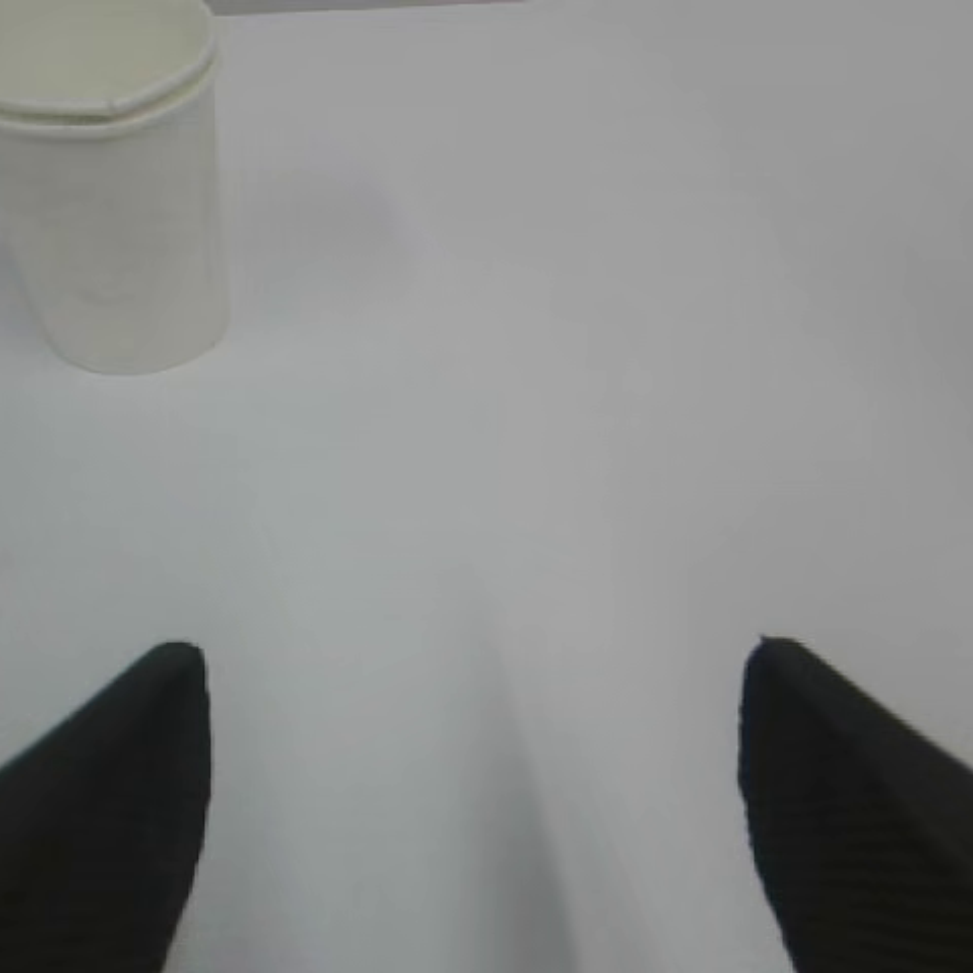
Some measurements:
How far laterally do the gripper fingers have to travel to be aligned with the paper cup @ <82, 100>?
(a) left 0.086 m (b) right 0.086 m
(a) left 0.086 m
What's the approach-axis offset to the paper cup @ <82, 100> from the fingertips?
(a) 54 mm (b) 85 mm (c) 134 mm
(c) 134 mm
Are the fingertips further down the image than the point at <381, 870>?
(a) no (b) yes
(a) no
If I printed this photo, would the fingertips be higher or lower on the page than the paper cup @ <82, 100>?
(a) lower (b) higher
(a) lower
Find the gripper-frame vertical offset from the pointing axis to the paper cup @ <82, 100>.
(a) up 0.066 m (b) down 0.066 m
(a) up 0.066 m
